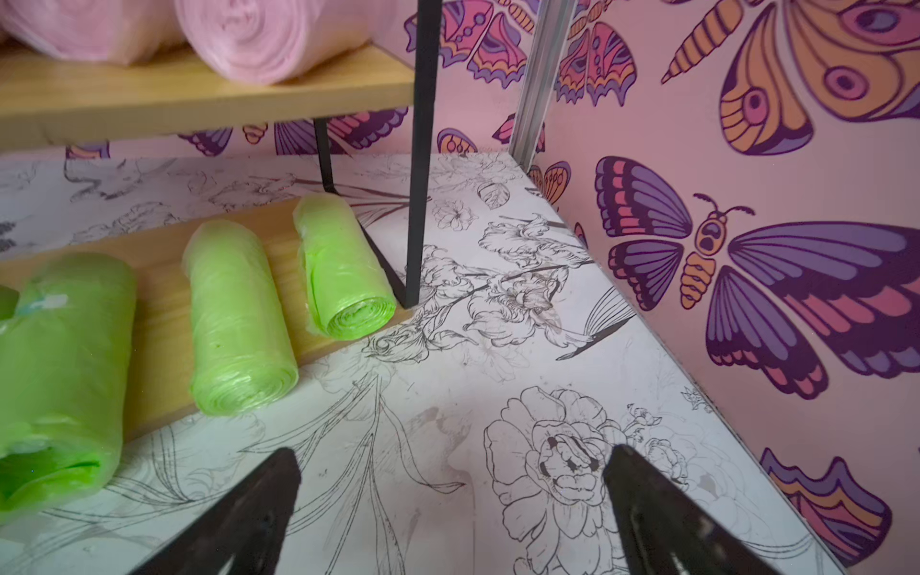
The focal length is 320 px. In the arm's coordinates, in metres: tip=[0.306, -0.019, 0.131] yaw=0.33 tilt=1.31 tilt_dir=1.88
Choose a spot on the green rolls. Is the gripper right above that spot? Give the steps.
Green rolls: pixel (238, 319)
Spot straight below the gripper: (434, 560)
Error right in the picture ≈ -0.132 m
Error up in the picture ≈ 0.098 m
Picture right, in the arm's axes = (cos(yaw), sin(yaw)) = (cos(0.33), sin(0.33)) = (0.946, 0.324)
Picture up, in the arm's axes = (-sin(yaw), cos(yaw)) = (-0.324, 0.946)
Move = error right * picture right + error up * picture up = -0.132 * (0.946, 0.324) + 0.098 * (-0.324, 0.946) = (-0.157, 0.050) m
Goal = tip + move = (0.306, -0.019) + (-0.157, 0.050) = (0.149, 0.031) m
Length of the move = sqrt((-0.157)^2 + 0.050^2) = 0.165 m
Lined up (within 0.02 m)? 0.165 >= 0.02, so no
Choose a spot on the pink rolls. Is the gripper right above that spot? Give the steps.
Pink rolls: pixel (278, 35)
Spot straight below the gripper: (434, 560)
Error right in the picture ≈ -0.077 m
Error up in the picture ≈ 0.116 m
Picture right, in the arm's axes = (cos(yaw), sin(yaw)) = (cos(0.33), sin(0.33)) = (0.946, 0.324)
Picture up, in the arm's axes = (-sin(yaw), cos(yaw)) = (-0.324, 0.946)
Move = error right * picture right + error up * picture up = -0.077 * (0.946, 0.324) + 0.116 * (-0.324, 0.946) = (-0.110, 0.085) m
Goal = tip + move = (0.306, -0.019) + (-0.110, 0.085) = (0.196, 0.066) m
Length of the move = sqrt((-0.110)^2 + 0.085^2) = 0.139 m
Lined up (within 0.02 m)? 0.139 >= 0.02, so no
